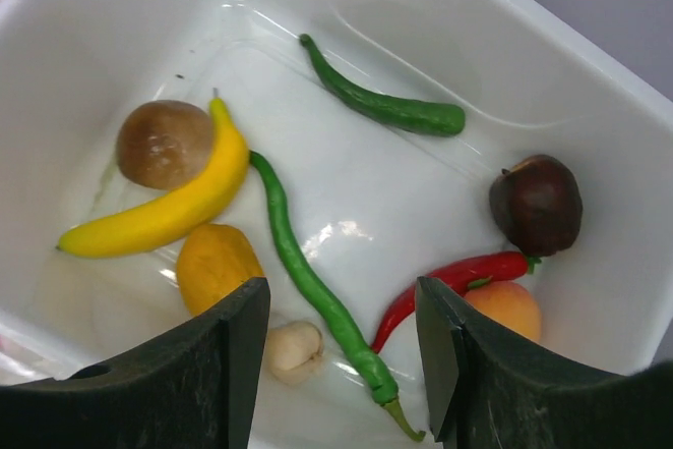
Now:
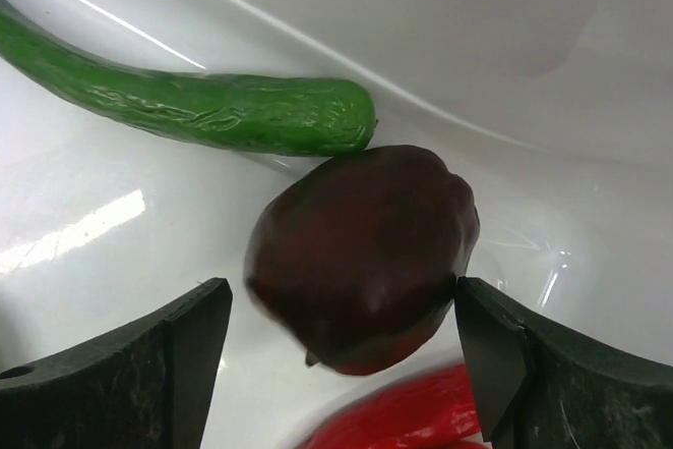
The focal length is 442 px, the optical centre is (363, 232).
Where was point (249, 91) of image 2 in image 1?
[416, 105]
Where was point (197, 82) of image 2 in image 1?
[398, 99]
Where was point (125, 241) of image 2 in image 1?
[349, 167]
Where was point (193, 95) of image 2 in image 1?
[396, 103]
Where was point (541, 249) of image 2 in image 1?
hidden
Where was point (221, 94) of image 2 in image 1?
[406, 104]
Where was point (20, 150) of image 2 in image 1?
[316, 123]
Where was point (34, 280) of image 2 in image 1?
[308, 178]
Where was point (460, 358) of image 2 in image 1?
[499, 256]
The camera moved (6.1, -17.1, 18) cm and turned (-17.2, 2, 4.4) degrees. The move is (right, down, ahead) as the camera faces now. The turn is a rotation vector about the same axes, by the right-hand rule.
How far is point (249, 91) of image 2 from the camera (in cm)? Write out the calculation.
In image 1: (416, 105)
Lens distortion: small
Corrected for the turn = (416, 105) rotated by (17.2, -2, -4.4) degrees = (390, -61)
Shift in y = -61 - 91 = -152 px
Pixels from centre = -61 - 232 = -293 px
Depth = (focal length · move down - pixels from centre · move ahead) / shift = (442 · (-17.1) - (-293) · 18) / (-152) = (-7558.2 - (-5274)) / (-152) = -2284.2 / (-152) = 15.0 cm
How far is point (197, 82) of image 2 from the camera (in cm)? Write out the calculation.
In image 1: (398, 99)
Lens distortion: small
Corrected for the turn = (398, 99) rotated by (17.2, -2, -4.4) degrees = (369, -67)
Shift in x = 369 - 197 = 172 px
Pixels from centre = 369 - 363 = 6 px
Depth = (focal length · move right - pixels from centre · move ahead) / shift = (442 · 6.1 - 6 · 18) / 172 = (2696.2 - 108) / 172 = 2588.2 / 172 = 15.0 cm
